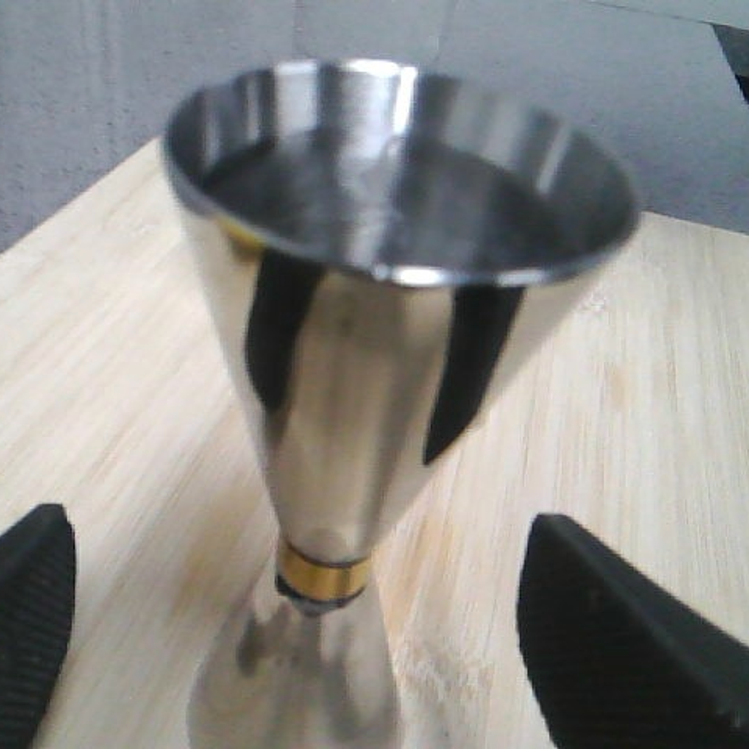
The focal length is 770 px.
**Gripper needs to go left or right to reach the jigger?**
Right

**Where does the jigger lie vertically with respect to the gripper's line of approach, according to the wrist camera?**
0.051 metres up

